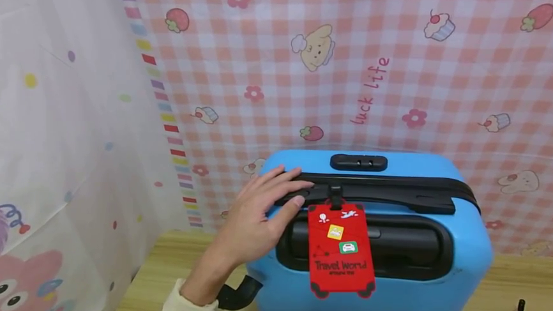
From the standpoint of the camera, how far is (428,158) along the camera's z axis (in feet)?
1.56

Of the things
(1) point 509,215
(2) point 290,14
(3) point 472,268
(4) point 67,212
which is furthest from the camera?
(1) point 509,215

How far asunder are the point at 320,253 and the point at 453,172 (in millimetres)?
235

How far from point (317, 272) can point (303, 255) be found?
4.9cm

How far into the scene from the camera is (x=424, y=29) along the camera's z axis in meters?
0.45

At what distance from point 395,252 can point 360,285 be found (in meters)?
0.06

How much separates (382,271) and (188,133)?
451mm

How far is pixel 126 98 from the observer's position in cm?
62.2

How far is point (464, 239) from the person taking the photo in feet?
1.16

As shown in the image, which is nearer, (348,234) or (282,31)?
(348,234)

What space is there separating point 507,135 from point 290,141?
1.254 ft

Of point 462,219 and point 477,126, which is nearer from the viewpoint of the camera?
point 462,219

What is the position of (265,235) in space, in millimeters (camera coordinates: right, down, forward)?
(-11, 98, 358)

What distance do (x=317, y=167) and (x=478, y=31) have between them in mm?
309

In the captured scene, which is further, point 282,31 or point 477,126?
point 477,126

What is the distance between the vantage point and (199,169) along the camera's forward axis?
707mm

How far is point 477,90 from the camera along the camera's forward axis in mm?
481

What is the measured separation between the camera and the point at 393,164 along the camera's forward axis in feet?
1.51

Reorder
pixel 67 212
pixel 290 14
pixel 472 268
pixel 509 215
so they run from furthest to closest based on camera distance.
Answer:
pixel 509 215 → pixel 67 212 → pixel 290 14 → pixel 472 268

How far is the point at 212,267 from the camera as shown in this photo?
35.0cm

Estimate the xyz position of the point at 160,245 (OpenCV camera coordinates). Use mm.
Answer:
(-300, 261, 860)

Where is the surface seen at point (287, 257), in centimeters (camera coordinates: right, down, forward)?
(1.4, 13.8, 39.1)

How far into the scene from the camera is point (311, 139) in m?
0.61
